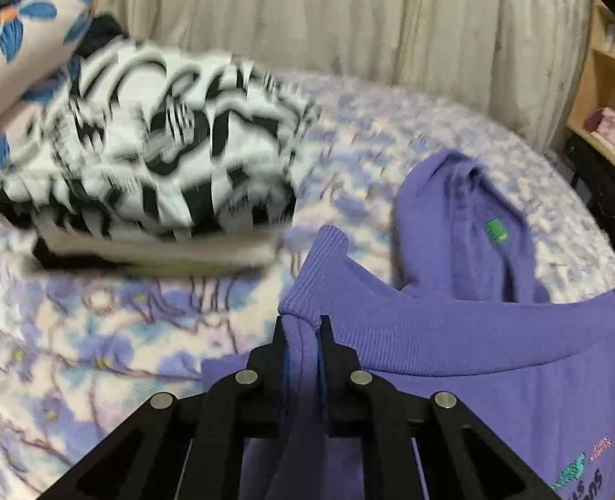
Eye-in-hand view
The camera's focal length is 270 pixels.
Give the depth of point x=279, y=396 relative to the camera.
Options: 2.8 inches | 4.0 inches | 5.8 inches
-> 2.8 inches
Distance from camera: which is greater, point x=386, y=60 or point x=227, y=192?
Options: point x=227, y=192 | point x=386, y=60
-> point x=386, y=60
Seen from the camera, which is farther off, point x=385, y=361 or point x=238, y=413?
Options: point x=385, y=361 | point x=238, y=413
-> point x=385, y=361
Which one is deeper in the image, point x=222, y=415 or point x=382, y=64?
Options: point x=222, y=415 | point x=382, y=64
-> point x=382, y=64
